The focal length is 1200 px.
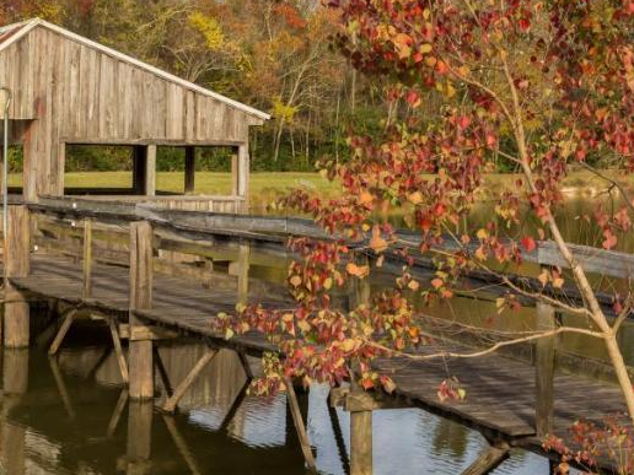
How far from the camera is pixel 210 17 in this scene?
5089 centimetres

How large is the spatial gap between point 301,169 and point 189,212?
130 ft

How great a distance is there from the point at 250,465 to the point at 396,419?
8.05 ft

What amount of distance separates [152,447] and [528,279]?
6312 mm

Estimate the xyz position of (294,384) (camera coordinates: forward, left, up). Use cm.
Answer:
(1286, 25, -156)

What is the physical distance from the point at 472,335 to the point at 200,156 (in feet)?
145

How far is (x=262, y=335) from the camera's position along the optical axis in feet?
38.6

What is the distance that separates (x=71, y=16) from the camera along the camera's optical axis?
51.9 m

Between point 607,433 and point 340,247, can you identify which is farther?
point 607,433

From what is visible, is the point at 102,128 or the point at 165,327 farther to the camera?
the point at 102,128

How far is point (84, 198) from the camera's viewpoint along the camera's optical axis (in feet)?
82.5

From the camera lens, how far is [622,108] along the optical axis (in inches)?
259

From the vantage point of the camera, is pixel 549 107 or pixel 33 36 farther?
pixel 33 36

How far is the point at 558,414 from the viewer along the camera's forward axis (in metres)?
9.19

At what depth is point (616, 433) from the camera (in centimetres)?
722

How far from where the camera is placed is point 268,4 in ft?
181

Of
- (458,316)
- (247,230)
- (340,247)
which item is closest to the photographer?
(340,247)

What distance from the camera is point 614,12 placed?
6.54 metres

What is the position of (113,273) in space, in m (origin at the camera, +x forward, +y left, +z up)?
(17.87, 3.03, -0.53)

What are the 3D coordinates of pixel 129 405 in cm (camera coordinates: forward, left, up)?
(1429, 222, -199)

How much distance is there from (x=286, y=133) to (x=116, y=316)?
1646 inches

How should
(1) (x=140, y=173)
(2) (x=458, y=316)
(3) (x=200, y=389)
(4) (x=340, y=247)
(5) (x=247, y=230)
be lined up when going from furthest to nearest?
(1) (x=140, y=173), (2) (x=458, y=316), (3) (x=200, y=389), (5) (x=247, y=230), (4) (x=340, y=247)

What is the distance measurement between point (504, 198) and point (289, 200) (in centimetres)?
115
